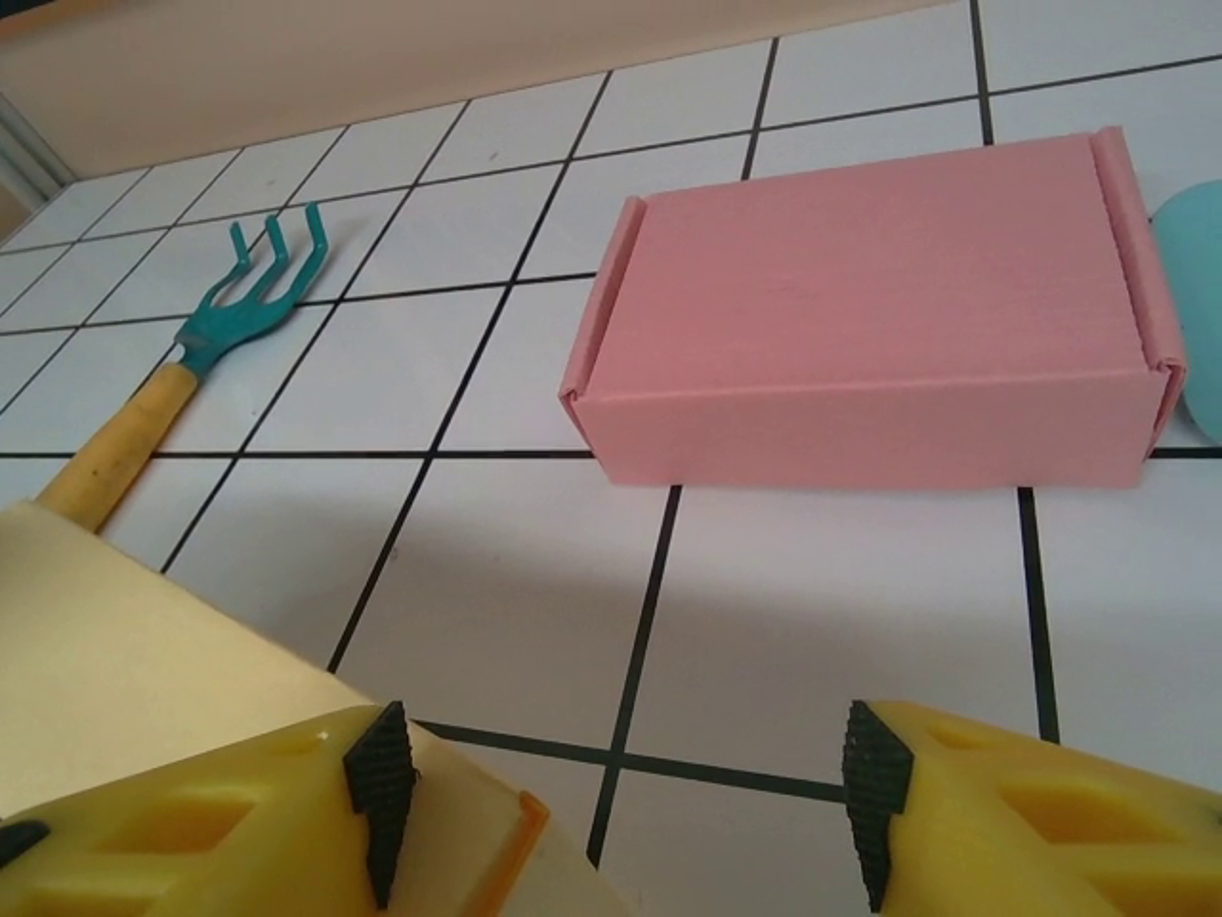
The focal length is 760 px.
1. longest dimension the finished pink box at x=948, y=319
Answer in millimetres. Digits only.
156
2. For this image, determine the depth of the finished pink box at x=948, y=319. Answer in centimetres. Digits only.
19.5
